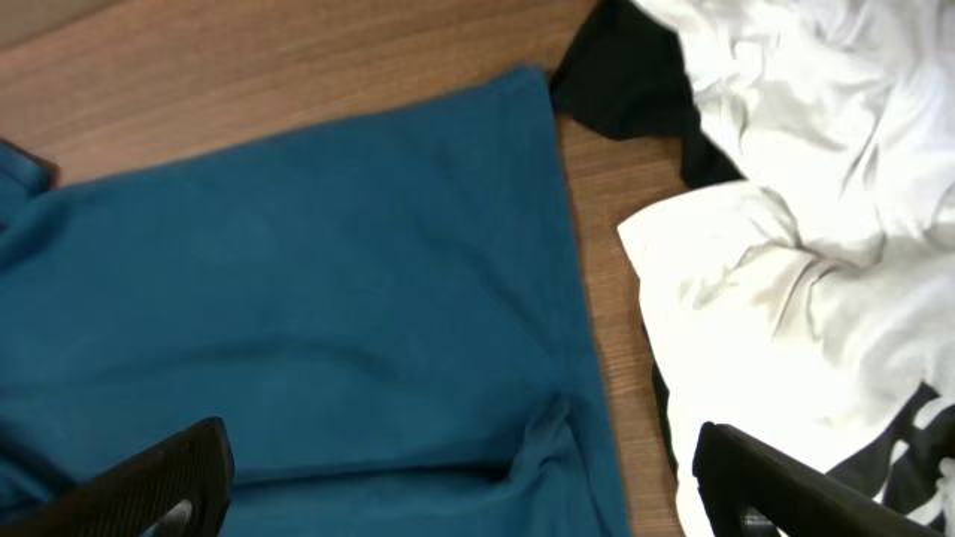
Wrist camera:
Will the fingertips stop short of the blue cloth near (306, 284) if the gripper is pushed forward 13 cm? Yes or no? yes
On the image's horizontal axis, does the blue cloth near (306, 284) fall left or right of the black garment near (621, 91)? left
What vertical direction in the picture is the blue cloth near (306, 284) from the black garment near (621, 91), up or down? down
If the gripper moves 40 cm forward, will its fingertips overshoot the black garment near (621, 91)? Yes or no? yes
